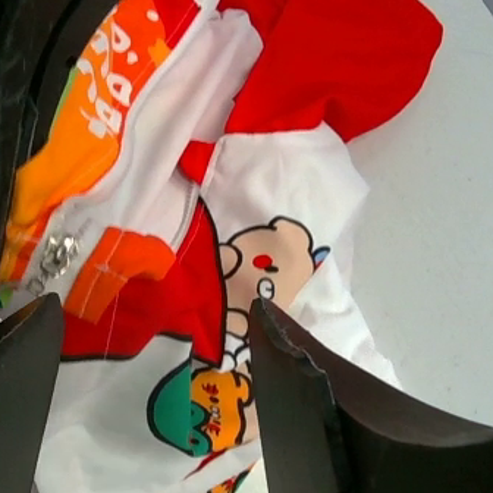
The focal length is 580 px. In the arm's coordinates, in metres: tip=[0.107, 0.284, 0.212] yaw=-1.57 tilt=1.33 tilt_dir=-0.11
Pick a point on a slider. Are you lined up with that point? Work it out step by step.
Slider: pixel (56, 253)
Going straight down, the gripper lands at: (24, 409)
Gap right in the image ≈ -0.018 m (as if seen from straight overhead; perspective puts the point's pixel right of the landing spot)
Gap up in the image ≈ 0.033 m
Image right, in the arm's axes = (cos(yaw), sin(yaw)) = (cos(-1.57), sin(-1.57)) = (0.001, -1.000)
Image up, in the arm's axes = (-sin(yaw), cos(yaw)) = (1.000, 0.001)
Move = gap right × image right + gap up × image up = -0.018 × (0.001, -1.000) + 0.033 × (1.000, 0.001) = (0.033, 0.018) m
Goal = tip + move = (0.107, 0.284) + (0.033, 0.018) = (0.140, 0.302) m
Distance to move = √(0.033² + 0.018²) = 0.038 m
Lined up (within 0.02 m)? 0.038 ≥ 0.02, so no
